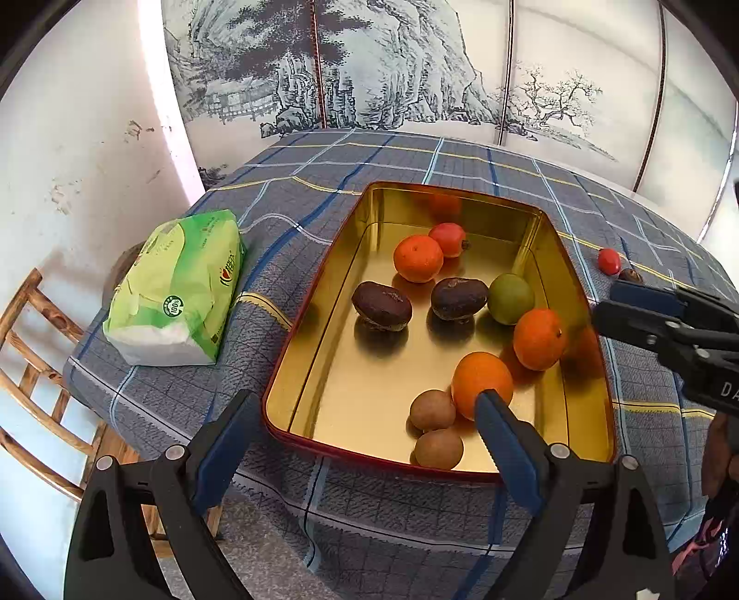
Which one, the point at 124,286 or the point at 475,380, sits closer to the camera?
the point at 475,380

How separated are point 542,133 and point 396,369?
0.80m

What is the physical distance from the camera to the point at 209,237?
0.663 ft

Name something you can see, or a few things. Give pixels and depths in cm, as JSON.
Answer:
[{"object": "green fruit", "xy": [511, 299], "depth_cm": 18.0}, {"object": "red fruit", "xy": [449, 239], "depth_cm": 23.1}]

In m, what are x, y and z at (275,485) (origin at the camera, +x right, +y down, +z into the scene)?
(-0.048, 0.089, 0.123)

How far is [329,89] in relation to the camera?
58.0 cm

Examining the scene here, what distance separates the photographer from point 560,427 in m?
0.14

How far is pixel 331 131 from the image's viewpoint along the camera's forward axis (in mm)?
572

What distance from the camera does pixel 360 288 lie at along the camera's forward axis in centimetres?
18.6

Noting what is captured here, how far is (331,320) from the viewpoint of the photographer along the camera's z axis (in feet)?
0.65

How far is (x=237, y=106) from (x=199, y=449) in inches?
36.16

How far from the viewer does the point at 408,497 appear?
12.9cm

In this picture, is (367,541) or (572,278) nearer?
(367,541)

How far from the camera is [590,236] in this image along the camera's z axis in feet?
0.95

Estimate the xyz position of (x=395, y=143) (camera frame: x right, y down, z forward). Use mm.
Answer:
(56, -342, 495)

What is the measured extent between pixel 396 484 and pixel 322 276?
0.420 feet

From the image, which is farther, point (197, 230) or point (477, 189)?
point (477, 189)

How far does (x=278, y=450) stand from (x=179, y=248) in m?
0.16
